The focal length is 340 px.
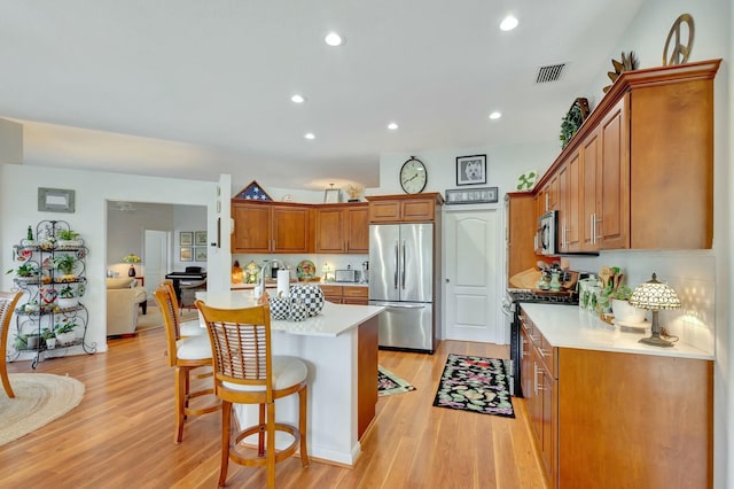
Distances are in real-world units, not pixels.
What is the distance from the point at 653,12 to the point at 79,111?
16.7 ft

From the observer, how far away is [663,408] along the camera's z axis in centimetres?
159

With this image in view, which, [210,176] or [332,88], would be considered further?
[210,176]

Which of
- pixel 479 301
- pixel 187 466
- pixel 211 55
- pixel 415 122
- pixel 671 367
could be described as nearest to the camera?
pixel 671 367

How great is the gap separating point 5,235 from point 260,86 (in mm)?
4017

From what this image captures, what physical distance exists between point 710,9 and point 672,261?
125 cm

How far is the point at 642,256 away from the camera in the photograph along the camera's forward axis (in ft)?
7.28

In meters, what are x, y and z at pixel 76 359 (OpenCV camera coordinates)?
(-3.75, 1.49, 4.36)

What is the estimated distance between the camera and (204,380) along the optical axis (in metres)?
3.77

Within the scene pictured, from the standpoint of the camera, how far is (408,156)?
17.6 feet

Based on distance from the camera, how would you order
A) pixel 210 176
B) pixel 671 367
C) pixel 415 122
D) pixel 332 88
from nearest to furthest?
pixel 671 367
pixel 332 88
pixel 415 122
pixel 210 176

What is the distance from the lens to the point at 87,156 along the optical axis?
5.64m

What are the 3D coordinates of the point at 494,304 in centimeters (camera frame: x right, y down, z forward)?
(192, 90, 507)

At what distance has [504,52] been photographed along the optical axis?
258 centimetres

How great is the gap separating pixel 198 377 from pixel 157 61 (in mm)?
2572

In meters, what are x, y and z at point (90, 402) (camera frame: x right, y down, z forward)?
(-2.56, 1.46, 3.12)

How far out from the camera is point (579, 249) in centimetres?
251

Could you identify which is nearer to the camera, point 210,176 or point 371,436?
point 371,436

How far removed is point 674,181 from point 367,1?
194 cm

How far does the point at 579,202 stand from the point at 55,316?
20.2 ft

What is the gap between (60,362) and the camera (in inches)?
167

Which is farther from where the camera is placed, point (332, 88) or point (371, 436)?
point (332, 88)

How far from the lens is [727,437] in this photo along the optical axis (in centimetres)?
145
